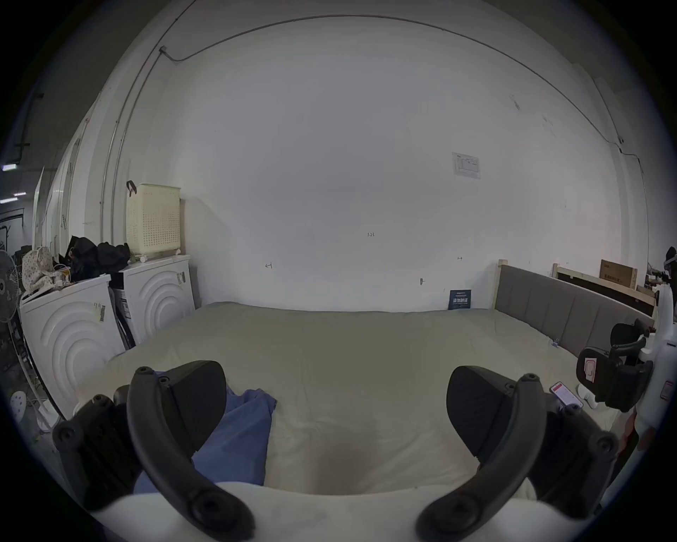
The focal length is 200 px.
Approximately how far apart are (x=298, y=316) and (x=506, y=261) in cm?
142.1

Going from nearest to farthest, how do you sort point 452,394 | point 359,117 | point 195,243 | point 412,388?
point 452,394 → point 412,388 → point 359,117 → point 195,243

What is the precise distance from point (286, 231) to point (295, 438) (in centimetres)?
107.0

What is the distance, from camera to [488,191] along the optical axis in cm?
106.6

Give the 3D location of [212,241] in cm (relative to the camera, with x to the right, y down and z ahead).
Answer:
(-89.0, -21.7, 122.3)

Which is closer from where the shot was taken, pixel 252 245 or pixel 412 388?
pixel 412 388

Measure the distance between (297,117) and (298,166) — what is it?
1.203 feet

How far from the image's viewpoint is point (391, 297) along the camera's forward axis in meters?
1.226

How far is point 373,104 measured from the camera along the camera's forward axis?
0.996 meters

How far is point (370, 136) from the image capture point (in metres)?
1.047

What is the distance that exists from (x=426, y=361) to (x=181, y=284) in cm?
144.7

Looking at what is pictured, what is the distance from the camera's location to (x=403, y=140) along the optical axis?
3.415 feet

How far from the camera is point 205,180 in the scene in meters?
1.140

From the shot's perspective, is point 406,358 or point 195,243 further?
point 195,243

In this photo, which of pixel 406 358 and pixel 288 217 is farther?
pixel 288 217

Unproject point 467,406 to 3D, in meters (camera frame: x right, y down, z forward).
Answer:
(0.055, 0.058, 0.061)

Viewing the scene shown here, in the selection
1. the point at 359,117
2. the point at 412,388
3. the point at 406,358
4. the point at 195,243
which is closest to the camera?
the point at 412,388

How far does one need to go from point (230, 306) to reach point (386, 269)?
1024 mm

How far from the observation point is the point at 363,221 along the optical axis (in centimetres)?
115.4

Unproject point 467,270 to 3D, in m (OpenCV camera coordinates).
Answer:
(0.868, -0.008, 1.174)

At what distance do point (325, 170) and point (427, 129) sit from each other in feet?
2.414

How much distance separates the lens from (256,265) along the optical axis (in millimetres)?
1235

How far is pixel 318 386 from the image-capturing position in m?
0.546
